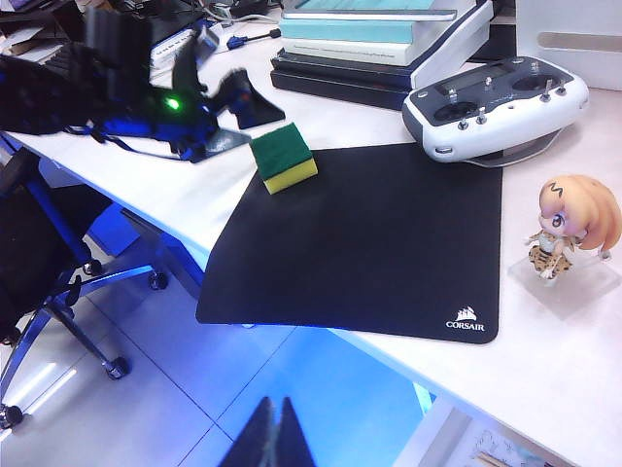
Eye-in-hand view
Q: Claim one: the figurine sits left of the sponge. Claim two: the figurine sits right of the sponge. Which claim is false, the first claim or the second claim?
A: The first claim.
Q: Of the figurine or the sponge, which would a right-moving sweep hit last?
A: The figurine.
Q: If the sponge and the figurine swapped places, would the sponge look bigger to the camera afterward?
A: Yes.
